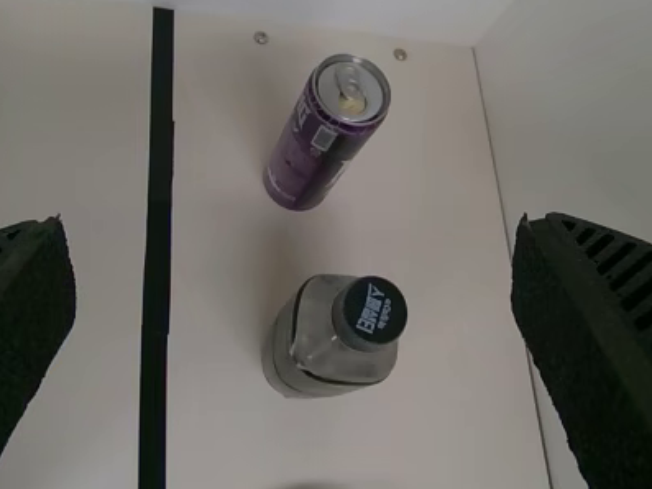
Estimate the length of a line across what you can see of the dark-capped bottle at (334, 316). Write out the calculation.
Real size: about 7.5 cm
Endpoints: (334, 274), (334, 394)
Size in the image = 394 - 274 = 120 px
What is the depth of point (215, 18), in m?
0.59
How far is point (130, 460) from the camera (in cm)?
43.5
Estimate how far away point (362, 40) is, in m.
0.64
